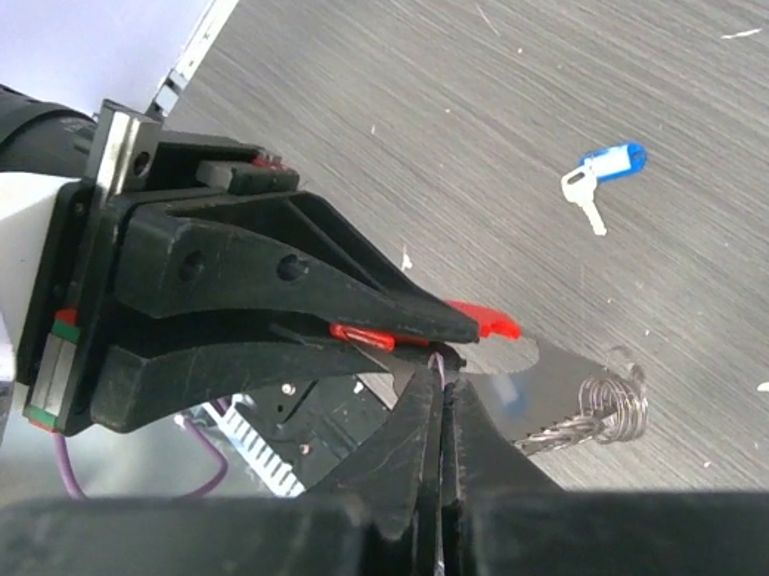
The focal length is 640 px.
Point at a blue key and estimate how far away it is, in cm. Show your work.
Position in the image: (617, 161)
Edges: (593, 167), (645, 154)
Size in the image = √((645 - 593)² + (167 - 154)²) = 54 px
Real size ≈ 3.7 cm
Depth = focal length × real size / size in the image = 640 × 3.7 / 54 = 43.9 cm
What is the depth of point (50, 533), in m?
0.033
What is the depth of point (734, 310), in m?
0.422
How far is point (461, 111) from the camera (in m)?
0.514
